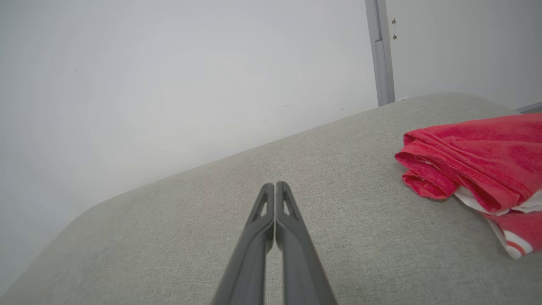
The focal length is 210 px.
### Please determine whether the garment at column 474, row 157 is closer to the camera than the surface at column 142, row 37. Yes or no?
Yes

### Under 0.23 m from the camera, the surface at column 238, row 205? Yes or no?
No

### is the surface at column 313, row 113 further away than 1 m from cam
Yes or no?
No

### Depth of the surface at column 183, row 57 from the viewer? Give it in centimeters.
53.6 cm

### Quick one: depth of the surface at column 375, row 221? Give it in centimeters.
21.7 cm

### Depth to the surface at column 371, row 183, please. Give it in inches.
10.1 in

